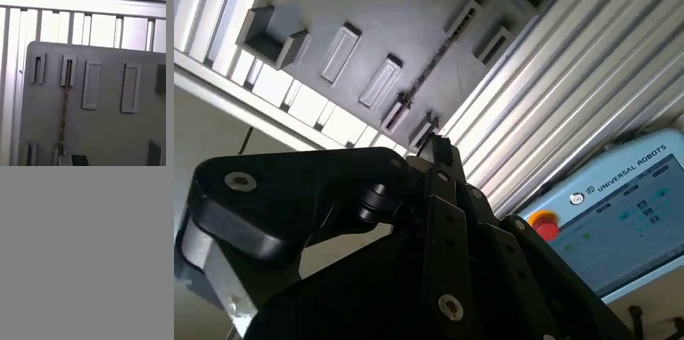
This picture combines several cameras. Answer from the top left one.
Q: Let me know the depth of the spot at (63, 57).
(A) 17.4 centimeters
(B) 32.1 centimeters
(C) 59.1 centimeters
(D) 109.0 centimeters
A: B
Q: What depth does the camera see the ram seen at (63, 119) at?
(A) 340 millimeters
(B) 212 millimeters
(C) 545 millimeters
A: A
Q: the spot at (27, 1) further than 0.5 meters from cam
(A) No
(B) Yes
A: A
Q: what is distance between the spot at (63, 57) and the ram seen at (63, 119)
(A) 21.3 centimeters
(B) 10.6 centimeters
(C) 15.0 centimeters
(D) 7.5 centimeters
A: D
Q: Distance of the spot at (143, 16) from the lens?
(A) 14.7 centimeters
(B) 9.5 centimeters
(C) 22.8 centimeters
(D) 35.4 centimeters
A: D
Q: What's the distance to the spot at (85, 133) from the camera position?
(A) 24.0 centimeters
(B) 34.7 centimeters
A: B
